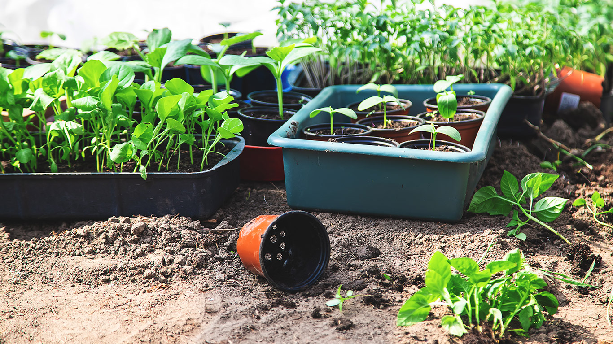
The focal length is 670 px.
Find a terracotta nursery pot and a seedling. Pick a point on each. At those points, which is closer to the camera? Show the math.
Terracotta nursery pot: pixel (286, 250), depth ≈ 76.7 cm
Seedling: pixel (481, 295), depth ≈ 67.6 cm
Depths: 67.6 < 76.7
Answer: seedling
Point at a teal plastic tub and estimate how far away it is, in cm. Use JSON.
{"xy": [383, 165], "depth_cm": 81.5}
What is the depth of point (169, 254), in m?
0.779
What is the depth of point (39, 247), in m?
0.810
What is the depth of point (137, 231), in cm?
79.8
